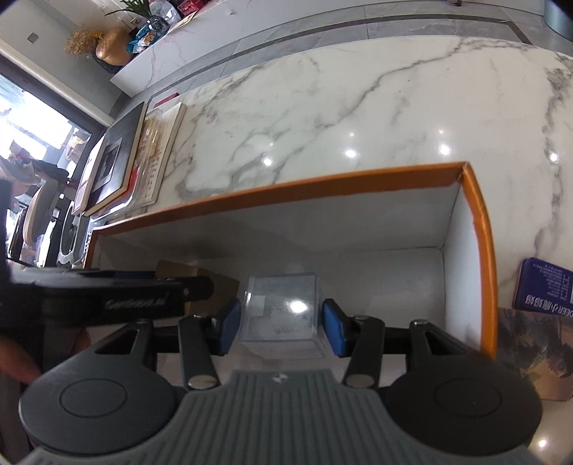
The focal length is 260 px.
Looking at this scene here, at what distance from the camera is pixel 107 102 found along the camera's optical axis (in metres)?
1.812

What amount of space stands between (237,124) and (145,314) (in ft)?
0.938

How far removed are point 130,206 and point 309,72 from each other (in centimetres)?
33.0

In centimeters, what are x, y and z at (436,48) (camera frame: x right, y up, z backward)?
(19.8, 24.6, -23.4)

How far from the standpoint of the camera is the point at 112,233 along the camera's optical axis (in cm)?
21.0

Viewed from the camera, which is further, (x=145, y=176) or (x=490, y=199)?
(x=145, y=176)

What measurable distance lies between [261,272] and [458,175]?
0.603 ft

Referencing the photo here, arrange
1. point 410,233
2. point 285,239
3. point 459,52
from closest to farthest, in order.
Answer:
1. point 410,233
2. point 285,239
3. point 459,52

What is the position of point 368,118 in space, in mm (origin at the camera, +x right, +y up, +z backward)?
(89, 126, -247)

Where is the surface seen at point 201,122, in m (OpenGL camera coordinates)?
(-0.126, 0.186, -0.382)

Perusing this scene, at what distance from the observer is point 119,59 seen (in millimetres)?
1427

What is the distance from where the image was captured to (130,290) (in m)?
0.122

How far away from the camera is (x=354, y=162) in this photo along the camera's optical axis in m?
0.239

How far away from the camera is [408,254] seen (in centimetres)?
18.8

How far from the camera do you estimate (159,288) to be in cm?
14.0

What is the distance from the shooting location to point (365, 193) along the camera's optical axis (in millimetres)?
120

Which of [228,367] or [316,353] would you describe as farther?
[228,367]

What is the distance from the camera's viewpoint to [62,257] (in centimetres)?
131.7

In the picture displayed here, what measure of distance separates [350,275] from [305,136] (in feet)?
0.525

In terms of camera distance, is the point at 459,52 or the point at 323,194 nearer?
the point at 323,194

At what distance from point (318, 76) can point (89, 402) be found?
0.372 metres

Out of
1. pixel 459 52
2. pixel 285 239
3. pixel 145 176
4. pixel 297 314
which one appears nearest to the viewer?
pixel 297 314

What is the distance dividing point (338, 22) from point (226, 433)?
1468mm
